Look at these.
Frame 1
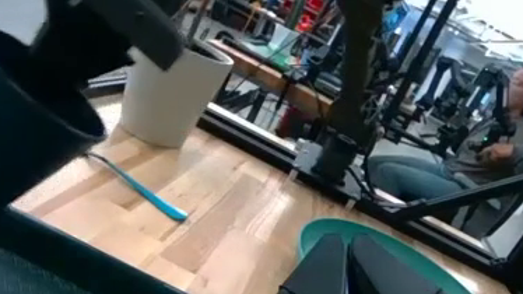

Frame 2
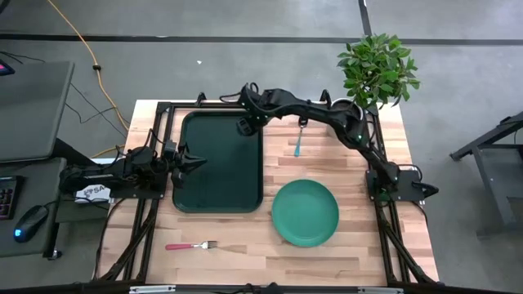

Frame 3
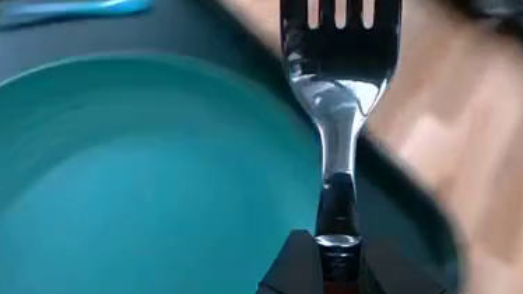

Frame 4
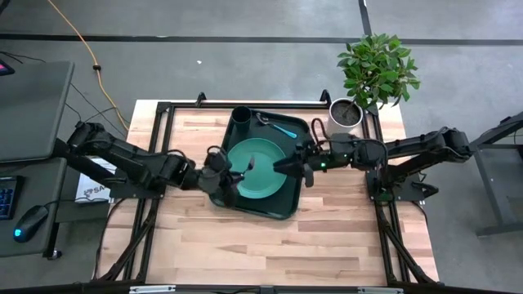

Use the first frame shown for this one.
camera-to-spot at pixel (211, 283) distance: 40.6 cm.
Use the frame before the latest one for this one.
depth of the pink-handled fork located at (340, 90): 14.8 cm.
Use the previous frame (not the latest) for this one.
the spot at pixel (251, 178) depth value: 33.8 cm.
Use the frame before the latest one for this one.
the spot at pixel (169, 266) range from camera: 29.2 cm.
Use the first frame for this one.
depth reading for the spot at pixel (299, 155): 79.4 cm.
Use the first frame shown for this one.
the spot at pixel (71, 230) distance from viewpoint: 39.5 cm.
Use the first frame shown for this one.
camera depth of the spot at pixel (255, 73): 174.5 cm.
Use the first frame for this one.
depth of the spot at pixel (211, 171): 63.6 cm.
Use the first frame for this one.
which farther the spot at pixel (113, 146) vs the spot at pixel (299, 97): The spot at pixel (299, 97).
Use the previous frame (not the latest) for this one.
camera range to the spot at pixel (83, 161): 31.4 cm.
